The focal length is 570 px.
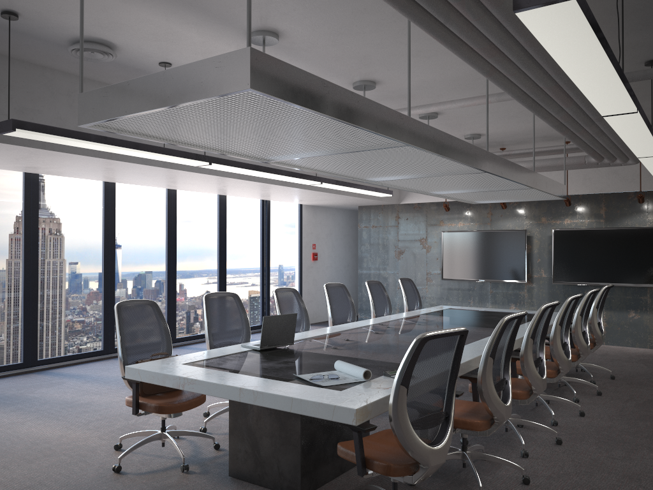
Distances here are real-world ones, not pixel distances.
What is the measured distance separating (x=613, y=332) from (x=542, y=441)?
559 centimetres

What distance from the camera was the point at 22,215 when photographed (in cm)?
726

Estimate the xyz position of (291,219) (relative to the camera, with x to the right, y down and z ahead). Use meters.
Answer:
(-0.73, -0.52, 11.72)

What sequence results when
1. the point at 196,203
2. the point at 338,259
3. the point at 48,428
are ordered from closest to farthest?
the point at 48,428, the point at 196,203, the point at 338,259

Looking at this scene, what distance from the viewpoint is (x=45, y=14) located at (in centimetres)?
429

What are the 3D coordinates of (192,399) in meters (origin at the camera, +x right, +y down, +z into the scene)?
(-1.00, 1.15, 4.22)

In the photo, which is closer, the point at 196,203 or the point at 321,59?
the point at 321,59

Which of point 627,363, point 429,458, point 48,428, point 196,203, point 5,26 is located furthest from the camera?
point 196,203

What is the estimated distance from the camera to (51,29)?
4.57 metres

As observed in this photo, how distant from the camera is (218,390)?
3438mm

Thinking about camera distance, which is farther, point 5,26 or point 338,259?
point 338,259

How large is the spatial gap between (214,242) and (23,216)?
3372 millimetres

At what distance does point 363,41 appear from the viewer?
4.84 metres

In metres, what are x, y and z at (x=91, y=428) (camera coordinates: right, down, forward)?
(-2.06, 1.61, 4.96)

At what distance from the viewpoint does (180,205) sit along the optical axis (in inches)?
370

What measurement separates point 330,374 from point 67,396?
12.3ft

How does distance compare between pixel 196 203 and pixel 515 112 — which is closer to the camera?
pixel 515 112

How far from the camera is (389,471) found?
9.51 feet

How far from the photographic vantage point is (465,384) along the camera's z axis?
6.63 meters

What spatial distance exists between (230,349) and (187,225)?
527 cm

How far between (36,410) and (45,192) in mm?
3182

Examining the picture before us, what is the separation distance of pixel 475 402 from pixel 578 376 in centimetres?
366

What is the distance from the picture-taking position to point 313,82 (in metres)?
2.98
